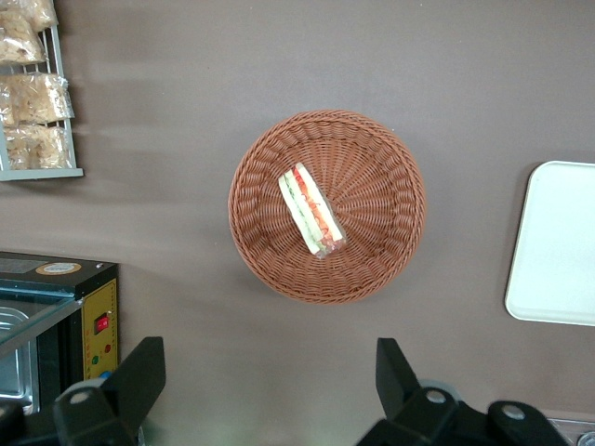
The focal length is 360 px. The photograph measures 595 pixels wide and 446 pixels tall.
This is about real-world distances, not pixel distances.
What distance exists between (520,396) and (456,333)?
170mm

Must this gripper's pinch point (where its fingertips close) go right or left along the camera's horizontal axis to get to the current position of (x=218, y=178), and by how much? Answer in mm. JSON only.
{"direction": "left", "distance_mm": 123}

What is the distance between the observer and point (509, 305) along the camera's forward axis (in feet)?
1.982

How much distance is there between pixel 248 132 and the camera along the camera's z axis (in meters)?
0.577

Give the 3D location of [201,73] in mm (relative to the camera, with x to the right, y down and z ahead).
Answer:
(-155, -242, 564)

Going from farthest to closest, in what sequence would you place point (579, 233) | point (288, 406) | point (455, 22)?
point (288, 406) > point (579, 233) > point (455, 22)

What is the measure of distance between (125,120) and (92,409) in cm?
57.9

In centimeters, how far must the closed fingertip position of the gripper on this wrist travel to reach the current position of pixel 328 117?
40.7

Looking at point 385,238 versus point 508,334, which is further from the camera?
point 508,334

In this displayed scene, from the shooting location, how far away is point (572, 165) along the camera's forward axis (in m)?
0.558

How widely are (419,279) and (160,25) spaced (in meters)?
0.582

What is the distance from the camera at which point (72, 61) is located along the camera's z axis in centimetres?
56.9

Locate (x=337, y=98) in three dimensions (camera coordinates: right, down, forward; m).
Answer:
(0.059, -0.201, 0.561)

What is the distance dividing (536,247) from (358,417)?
43.2 centimetres

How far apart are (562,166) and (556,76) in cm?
13.6

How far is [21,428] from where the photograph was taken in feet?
0.321

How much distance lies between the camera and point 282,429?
0.677m

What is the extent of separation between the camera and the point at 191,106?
1.883 ft

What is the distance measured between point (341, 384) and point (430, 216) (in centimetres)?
33.9

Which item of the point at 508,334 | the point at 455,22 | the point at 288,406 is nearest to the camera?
the point at 455,22

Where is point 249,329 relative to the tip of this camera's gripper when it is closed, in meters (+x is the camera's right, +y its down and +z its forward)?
(-0.078, 0.129, 0.479)

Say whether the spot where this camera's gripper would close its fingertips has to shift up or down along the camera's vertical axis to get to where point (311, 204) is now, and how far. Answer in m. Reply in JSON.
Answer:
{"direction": "up", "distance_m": 0.084}

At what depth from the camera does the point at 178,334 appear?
65.0 cm

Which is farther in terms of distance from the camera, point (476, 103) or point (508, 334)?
point (508, 334)

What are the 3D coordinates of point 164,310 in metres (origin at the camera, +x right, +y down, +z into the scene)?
(-0.243, 0.148, 0.643)

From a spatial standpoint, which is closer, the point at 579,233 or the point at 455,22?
the point at 455,22

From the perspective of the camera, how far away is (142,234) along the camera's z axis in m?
0.618
